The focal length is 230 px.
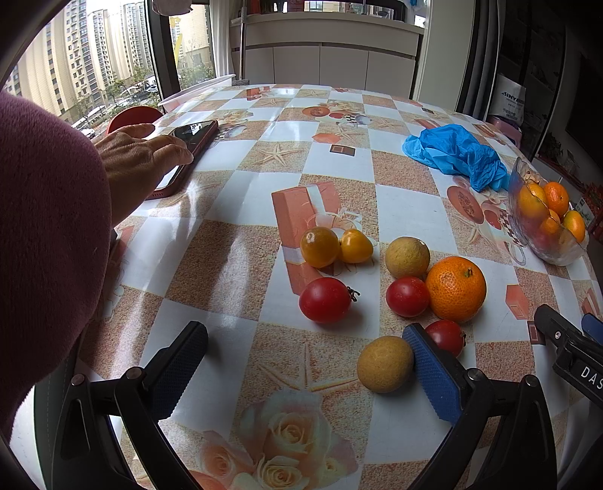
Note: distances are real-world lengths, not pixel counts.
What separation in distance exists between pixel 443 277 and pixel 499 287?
7.8 cm

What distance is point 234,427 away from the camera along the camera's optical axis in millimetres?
85

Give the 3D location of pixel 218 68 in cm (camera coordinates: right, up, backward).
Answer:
(-56.4, 123.7, -110.2)

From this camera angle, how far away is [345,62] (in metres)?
1.034

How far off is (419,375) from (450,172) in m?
0.219

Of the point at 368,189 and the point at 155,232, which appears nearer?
the point at 155,232

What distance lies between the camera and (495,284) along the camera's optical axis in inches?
5.12

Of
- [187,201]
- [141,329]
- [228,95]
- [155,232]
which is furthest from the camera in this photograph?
[228,95]

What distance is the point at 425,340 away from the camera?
8.9cm

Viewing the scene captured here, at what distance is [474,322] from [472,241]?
0.241 feet

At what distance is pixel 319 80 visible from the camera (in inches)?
46.00

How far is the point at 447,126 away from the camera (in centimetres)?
21.9

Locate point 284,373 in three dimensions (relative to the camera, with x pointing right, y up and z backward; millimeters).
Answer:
(-9, -58, -103)

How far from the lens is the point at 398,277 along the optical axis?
126 millimetres

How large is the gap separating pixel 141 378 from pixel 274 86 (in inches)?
21.62

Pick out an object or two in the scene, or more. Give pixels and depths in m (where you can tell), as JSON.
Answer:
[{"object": "crumpled blue plastic bag", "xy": [456, 156], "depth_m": 0.196}, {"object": "phone", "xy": [196, 133], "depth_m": 0.247}, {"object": "pink sleeve", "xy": [45, 234]}, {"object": "bowl", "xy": [541, 228]}]

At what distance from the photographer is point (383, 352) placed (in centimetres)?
9.0

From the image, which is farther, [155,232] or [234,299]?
[155,232]
